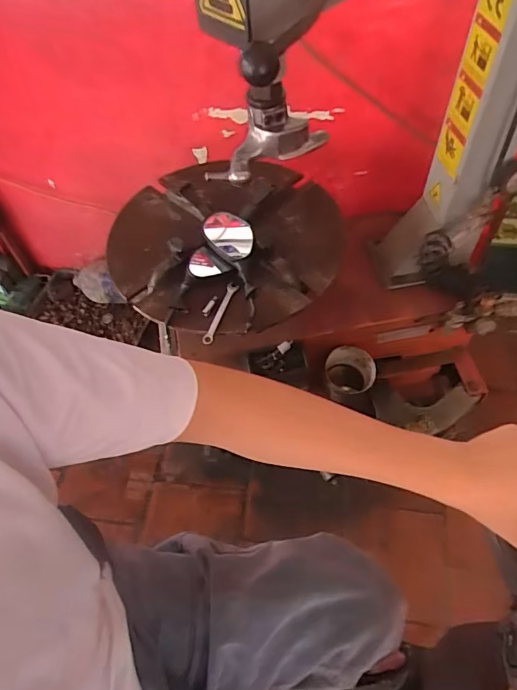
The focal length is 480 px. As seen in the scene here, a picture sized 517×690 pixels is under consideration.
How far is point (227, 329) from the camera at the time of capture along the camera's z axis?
947mm

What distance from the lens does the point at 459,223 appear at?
3.568 feet

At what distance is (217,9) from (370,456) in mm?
460

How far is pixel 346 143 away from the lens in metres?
1.371

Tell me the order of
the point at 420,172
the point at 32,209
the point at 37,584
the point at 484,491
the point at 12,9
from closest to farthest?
the point at 37,584 < the point at 484,491 < the point at 12,9 < the point at 420,172 < the point at 32,209

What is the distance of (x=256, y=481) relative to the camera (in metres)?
1.515

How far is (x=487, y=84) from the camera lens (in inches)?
33.90

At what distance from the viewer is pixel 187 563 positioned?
0.603 metres

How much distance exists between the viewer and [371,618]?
0.590 meters

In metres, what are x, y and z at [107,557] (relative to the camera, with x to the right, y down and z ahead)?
(-0.187, 0.263, 0.591)

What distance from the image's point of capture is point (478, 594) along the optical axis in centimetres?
126.1

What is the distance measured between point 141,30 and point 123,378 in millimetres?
1173

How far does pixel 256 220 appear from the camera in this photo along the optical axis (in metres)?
1.072

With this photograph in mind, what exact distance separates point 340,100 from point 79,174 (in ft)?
2.731

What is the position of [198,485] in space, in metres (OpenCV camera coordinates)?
(-0.195, 0.453, 1.536)

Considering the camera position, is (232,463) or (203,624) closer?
(203,624)

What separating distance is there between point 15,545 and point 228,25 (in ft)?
1.618

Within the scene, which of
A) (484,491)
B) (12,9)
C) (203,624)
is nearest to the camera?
(484,491)

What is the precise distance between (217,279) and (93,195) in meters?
0.832

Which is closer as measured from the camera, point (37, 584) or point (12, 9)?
point (37, 584)

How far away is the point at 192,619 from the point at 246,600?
0.065 m

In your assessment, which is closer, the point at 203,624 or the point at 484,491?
the point at 484,491

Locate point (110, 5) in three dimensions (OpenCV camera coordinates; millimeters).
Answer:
(-353, -810, 1136)
